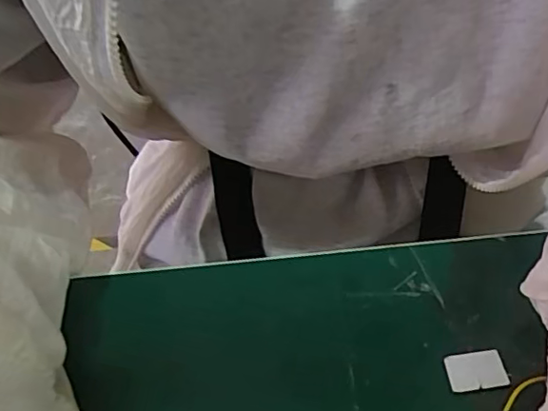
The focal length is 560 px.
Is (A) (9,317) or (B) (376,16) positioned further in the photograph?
(B) (376,16)

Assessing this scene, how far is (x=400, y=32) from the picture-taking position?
245mm

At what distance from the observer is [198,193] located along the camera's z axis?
37.5cm

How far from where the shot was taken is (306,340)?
0.213 m

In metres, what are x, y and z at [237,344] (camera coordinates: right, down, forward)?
(-0.014, 0.055, 0.221)

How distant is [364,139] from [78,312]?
151 mm

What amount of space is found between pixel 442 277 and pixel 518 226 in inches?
5.90

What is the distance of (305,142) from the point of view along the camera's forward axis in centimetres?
27.7

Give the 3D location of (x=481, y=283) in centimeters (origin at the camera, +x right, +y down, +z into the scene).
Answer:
(8.4, 3.1, 21.9)

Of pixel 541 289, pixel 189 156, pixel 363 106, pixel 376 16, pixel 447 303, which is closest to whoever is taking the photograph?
pixel 541 289

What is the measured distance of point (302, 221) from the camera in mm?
348

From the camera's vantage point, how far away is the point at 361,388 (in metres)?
0.193

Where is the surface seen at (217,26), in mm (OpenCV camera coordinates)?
(-22, -73, 245)

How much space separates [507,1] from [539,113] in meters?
0.060

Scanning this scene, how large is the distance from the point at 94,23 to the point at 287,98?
92mm

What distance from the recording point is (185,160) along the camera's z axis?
1.236ft

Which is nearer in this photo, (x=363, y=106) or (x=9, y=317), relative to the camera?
(x=9, y=317)

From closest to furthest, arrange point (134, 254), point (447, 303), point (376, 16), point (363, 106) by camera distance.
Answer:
point (447, 303)
point (376, 16)
point (363, 106)
point (134, 254)

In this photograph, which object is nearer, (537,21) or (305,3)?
(537,21)

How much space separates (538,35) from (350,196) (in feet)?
0.459

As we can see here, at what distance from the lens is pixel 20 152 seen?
278mm

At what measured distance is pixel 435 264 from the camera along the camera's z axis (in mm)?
232

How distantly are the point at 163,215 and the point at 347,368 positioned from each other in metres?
0.222
